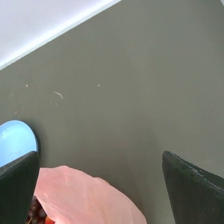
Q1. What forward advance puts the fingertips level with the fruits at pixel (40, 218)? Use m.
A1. I'd say 0.046 m.

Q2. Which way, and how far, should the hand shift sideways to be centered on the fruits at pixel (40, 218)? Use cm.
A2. Just about 12.7 cm to the left.

